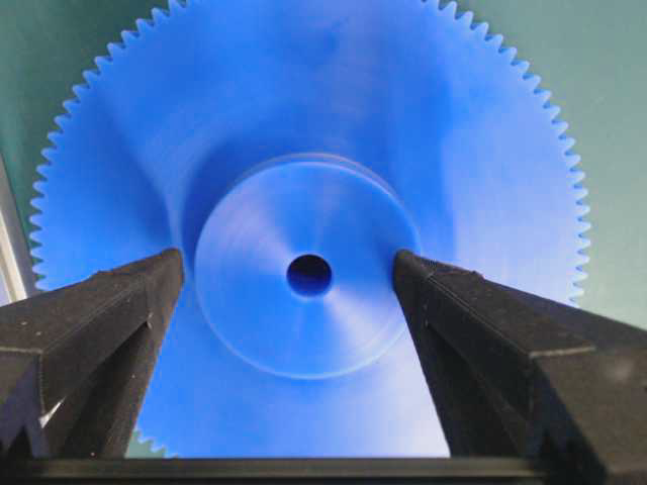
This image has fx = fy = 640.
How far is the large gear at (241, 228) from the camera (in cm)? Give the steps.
Physical size ≈ 14.6 cm
Endpoints: (37, 228), (586, 228)
Size in the image = 586 − 37 = 549 px
Depth = focal length × physical size ÷ size in the image = 640 × 14.6 ÷ 549 = 17.0 cm
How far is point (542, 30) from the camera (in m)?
0.17
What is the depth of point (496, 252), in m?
0.17
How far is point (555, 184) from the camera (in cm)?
16.9
